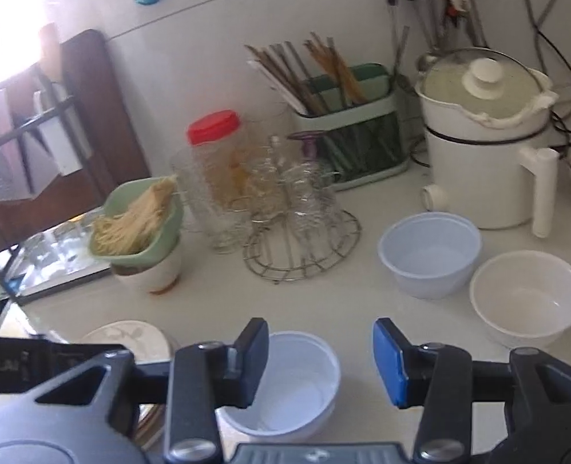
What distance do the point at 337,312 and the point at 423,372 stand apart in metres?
0.391

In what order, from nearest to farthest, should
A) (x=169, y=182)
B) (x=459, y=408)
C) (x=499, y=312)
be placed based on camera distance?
(x=459, y=408) < (x=499, y=312) < (x=169, y=182)

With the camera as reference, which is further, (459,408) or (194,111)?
(194,111)

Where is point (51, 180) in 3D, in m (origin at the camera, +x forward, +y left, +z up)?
(0.603, 0.379, 0.080)

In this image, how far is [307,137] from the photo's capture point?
587 millimetres

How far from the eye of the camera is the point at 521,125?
1.347 ft

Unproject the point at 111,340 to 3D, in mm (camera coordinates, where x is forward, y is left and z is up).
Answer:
(482, 217, -134)

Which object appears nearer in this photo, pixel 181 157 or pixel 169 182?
pixel 169 182

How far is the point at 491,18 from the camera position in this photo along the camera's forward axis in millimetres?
636

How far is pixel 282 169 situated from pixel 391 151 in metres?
0.216

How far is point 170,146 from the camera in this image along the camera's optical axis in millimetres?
733

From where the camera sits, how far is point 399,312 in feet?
1.464

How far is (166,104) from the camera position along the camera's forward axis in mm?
693

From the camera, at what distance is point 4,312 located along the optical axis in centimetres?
68.7

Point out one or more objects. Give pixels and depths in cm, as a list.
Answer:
- white plastic bowl (292, 388): 40.5 cm
- white ceramic bowl (526, 297): 39.7 cm

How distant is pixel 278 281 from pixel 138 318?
0.687ft

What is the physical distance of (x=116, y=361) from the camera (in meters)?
0.085

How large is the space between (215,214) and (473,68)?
15.89 inches
